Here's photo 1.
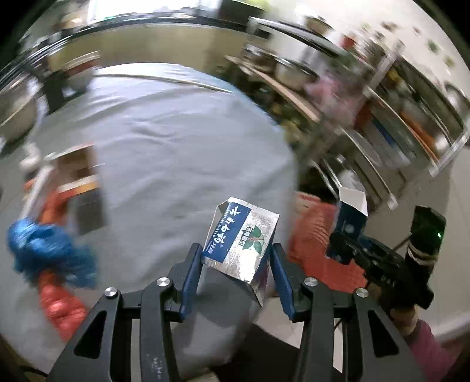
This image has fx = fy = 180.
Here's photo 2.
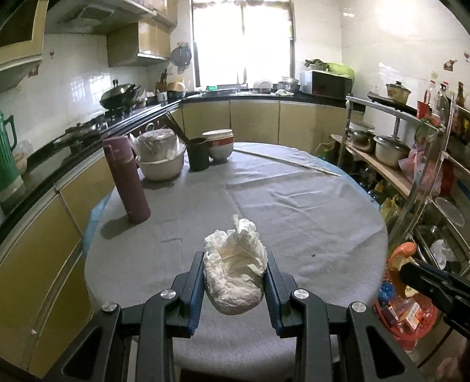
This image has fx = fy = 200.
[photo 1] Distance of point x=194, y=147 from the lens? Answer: 28.8 centimeters.
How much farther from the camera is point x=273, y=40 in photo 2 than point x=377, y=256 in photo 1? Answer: 159.3 centimeters.
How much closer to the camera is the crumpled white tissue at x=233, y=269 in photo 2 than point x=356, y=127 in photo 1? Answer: 52.8 centimeters.
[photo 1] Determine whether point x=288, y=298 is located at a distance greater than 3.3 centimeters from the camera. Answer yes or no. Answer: Yes.
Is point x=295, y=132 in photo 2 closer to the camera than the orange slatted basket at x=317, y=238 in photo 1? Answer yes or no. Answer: No.
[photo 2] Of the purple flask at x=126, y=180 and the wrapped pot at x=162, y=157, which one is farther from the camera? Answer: The wrapped pot.
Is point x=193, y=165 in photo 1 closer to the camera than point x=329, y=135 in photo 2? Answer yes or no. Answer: Yes.
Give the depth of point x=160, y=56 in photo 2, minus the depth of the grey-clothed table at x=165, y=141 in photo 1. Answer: 128.1 centimeters.
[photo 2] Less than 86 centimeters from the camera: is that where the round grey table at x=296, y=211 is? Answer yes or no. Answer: Yes.
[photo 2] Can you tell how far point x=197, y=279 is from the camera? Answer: 9.0 centimeters.
